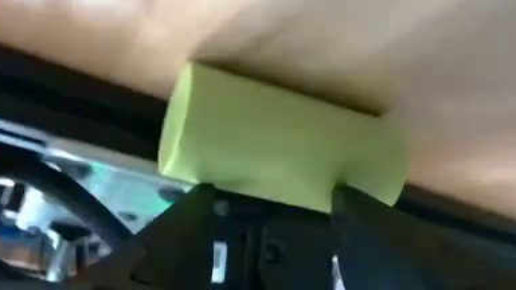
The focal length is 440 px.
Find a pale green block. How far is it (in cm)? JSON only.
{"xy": [261, 141], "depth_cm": 10.3}
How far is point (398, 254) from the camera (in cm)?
7.1
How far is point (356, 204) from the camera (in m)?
0.091
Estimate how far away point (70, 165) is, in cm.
12.9
